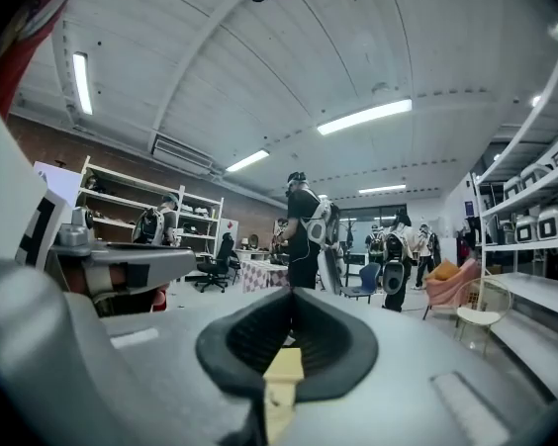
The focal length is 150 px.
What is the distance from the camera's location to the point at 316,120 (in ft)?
6.560

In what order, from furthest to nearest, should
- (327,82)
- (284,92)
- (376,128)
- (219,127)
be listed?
(219,127) → (376,128) → (284,92) → (327,82)

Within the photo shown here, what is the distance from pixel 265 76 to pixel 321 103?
0.835 m

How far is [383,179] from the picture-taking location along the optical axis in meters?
3.444

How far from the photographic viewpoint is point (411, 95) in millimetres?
1079

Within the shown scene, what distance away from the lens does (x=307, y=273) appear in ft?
4.095

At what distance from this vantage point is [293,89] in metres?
1.507

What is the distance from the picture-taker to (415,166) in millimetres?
2525

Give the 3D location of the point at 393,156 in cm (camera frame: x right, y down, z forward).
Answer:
(241.4, -139.5, 244.2)

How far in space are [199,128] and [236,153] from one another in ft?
3.409

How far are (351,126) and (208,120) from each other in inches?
97.77

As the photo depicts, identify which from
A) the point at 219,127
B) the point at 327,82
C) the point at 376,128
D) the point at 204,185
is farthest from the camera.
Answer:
the point at 204,185

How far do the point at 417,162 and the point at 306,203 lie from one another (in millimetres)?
3283

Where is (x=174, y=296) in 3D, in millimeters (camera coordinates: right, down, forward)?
(-1753, 1231, 2128)

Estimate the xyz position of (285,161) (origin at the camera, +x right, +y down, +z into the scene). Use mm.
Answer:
(140, -1480, 3401)

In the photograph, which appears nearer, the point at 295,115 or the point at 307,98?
the point at 307,98

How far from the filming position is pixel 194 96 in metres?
1.659

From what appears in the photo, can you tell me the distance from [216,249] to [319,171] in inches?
130.14

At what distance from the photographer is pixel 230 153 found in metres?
3.256

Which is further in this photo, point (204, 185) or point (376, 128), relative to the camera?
point (204, 185)

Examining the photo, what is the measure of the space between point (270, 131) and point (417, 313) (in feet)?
13.327

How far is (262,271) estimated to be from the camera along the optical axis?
142.2 cm

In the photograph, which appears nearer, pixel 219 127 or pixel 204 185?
pixel 219 127
